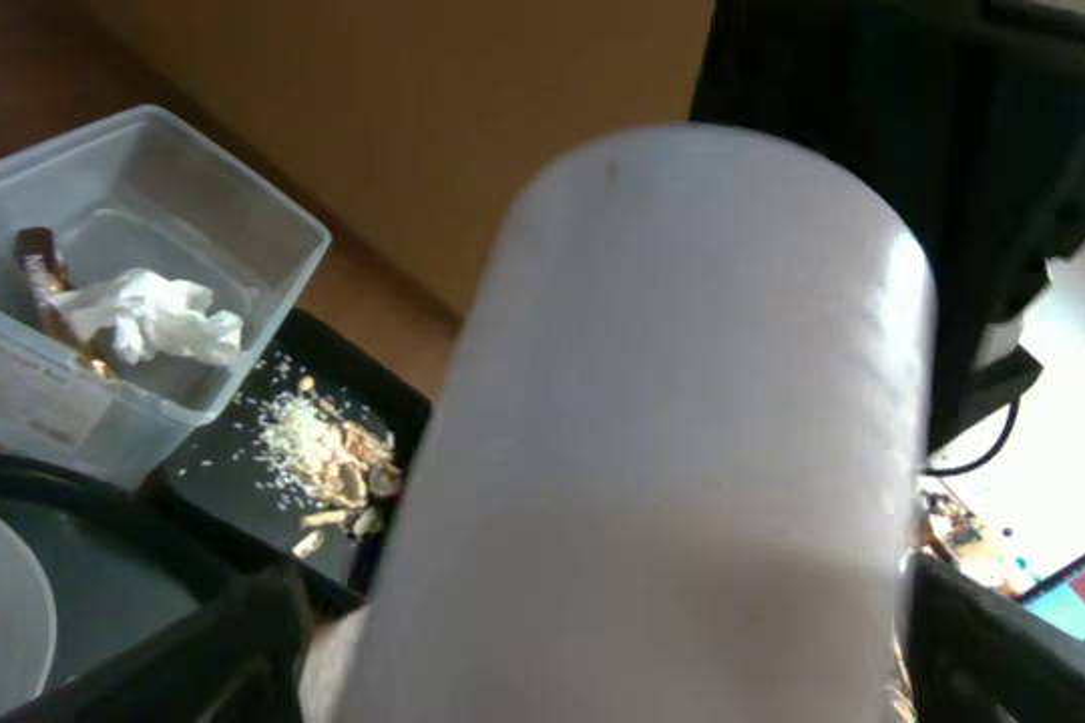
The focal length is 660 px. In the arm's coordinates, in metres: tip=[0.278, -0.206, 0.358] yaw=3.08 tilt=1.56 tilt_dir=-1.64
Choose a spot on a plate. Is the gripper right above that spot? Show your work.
Plate: pixel (9, 603)
Spot straight below the gripper: (600, 593)
Gap right in the picture ≈ -0.089 m
Gap up in the picture ≈ 0.176 m
Picture right, in the arm's axes = (cos(yaw), sin(yaw)) = (cos(3.08), sin(3.08)) = (-0.998, 0.062)
Picture up, in the arm's axes = (-sin(yaw), cos(yaw)) = (-0.062, -0.998)
Move = gap right × picture right + gap up × picture up = -0.089 × (-0.998, 0.062) + 0.176 × (-0.062, -0.998) = (0.078, -0.181) m
Target = tip + move = (0.278, -0.206) + (0.078, -0.181) = (0.356, -0.387) m
Length of the move = √(0.078² + (-0.181)²) = 0.197 m
Lined up (within 0.02 m)? 0.197 ≥ 0.02, so no
